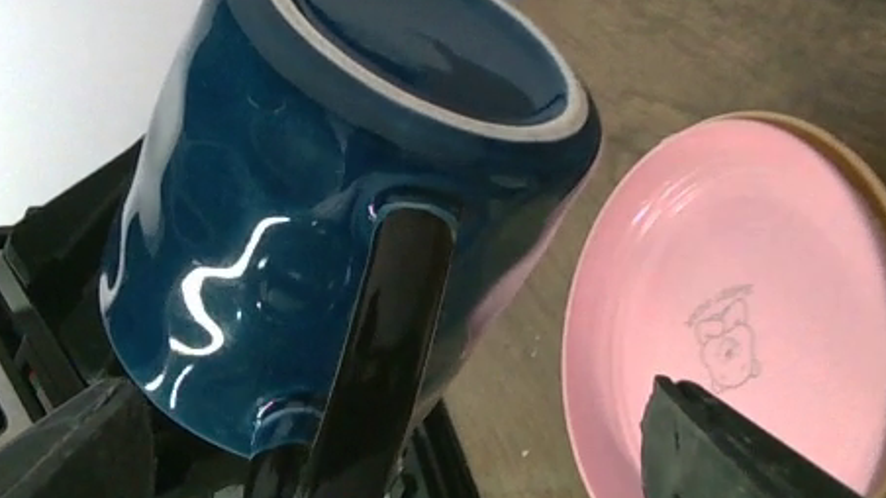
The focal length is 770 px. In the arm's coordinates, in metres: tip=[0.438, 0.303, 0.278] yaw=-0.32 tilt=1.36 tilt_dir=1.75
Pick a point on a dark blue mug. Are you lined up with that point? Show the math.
Dark blue mug: pixel (371, 146)
Where the gripper would land if lowered straight down: right of the picture
Gap right in the picture: about -0.002 m
Gap up in the picture: about 0.042 m
Picture right, in the arm's axes = (cos(yaw), sin(yaw)) = (cos(-0.32), sin(-0.32)) = (0.949, -0.315)
Picture up, in the arm's axes = (-sin(yaw), cos(yaw)) = (0.315, 0.949)
Move = gap right * picture right + gap up * picture up = -0.002 * (0.949, -0.315) + 0.042 * (0.315, 0.949) = (0.011, 0.040) m
New position = tip + move = (0.438, 0.303) + (0.011, 0.040) = (0.449, 0.343) m
Distance to move = sqrt(0.011^2 + 0.040^2) = 0.041 m
Lined up (within 0.02 m)? 0.041 >= 0.02, so no
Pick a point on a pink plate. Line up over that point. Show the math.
Pink plate: pixel (739, 273)
Where the gripper would land if lowered straight down: right of the picture
Gap right in the picture: about -0.146 m
Gap up in the picture: about 0.130 m
Picture right, in the arm's axes = (cos(yaw), sin(yaw)) = (cos(-0.32), sin(-0.32)) = (0.949, -0.315)
Picture up, in the arm's axes = (-sin(yaw), cos(yaw)) = (0.315, 0.949)
Move = gap right * picture right + gap up * picture up = -0.146 * (0.949, -0.315) + 0.130 * (0.315, 0.949) = (-0.098, 0.169) m
New position = tip + move = (0.438, 0.303) + (-0.098, 0.169) = (0.340, 0.472) m
Distance to move = sqrt((-0.098)^2 + 0.169^2) = 0.195 m
Lined up already (within 0.02 m)? 0.195 >= 0.02, so no
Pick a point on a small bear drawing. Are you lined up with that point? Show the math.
Small bear drawing: pixel (724, 332)
Where the gripper would land if lowered straight down: right of the picture
Gap right in the picture: about -0.166 m
Gap up in the picture: about 0.107 m
Picture right, in the arm's axes = (cos(yaw), sin(yaw)) = (cos(-0.32), sin(-0.32)) = (0.949, -0.315)
Picture up, in the arm's axes = (-sin(yaw), cos(yaw)) = (0.315, 0.949)
Move = gap right * picture right + gap up * picture up = -0.166 * (0.949, -0.315) + 0.107 * (0.315, 0.949) = (-0.124, 0.154) m
New position = tip + move = (0.438, 0.303) + (-0.124, 0.154) = (0.314, 0.457) m
Distance to move = sqrt((-0.124)^2 + 0.154^2) = 0.198 m
Lined up (within 0.02 m)? 0.198 >= 0.02, so no
